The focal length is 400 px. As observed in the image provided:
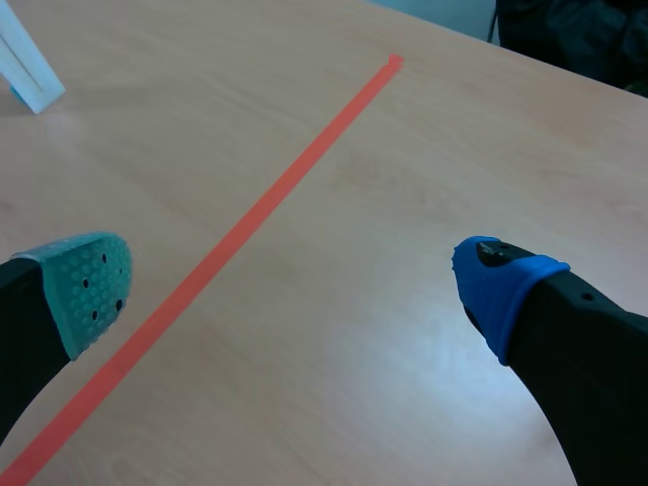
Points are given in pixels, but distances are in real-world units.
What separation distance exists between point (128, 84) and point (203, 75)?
92 mm

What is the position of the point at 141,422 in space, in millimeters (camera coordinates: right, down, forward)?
(-142, 137, 295)

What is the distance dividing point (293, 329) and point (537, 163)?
32.0cm

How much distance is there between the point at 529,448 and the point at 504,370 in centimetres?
5.7

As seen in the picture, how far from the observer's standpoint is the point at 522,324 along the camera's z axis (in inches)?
3.49

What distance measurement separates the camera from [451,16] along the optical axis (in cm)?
94.9

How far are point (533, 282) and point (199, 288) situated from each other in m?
0.313

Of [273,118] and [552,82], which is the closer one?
[273,118]

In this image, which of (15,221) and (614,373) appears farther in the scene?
(15,221)

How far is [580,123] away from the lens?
0.466 metres

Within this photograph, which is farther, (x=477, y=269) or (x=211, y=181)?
(x=211, y=181)

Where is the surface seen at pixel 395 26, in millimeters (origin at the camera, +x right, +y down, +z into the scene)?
(93, -305, 558)

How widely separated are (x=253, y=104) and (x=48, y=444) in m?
0.381

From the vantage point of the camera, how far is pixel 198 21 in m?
0.557

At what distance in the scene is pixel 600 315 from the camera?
2.66 inches

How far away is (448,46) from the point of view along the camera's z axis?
537mm

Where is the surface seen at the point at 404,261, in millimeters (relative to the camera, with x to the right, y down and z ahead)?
(69, 19, 368)

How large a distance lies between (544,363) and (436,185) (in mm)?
350

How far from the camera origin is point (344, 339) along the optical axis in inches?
13.02

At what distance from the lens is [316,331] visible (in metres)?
0.334

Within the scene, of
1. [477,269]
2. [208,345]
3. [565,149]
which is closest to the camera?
[477,269]

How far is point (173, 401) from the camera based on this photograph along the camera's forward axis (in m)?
0.303

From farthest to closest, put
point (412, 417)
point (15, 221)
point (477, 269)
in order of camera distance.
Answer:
point (15, 221) → point (412, 417) → point (477, 269)
